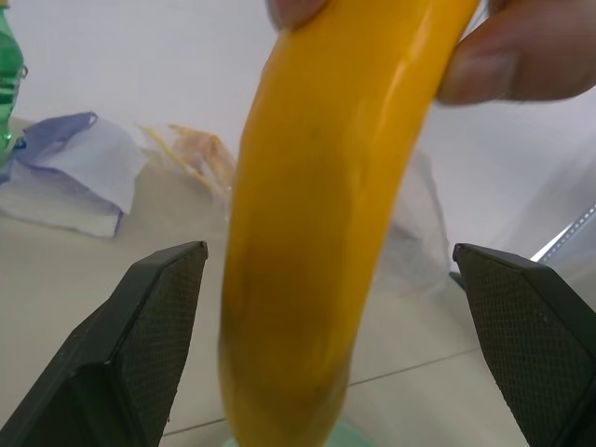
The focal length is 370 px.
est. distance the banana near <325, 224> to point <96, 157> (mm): 366
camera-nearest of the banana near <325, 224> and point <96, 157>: banana near <325, 224>
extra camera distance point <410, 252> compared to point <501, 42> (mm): 481
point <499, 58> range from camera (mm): 73
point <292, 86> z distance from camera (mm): 68
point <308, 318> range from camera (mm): 72
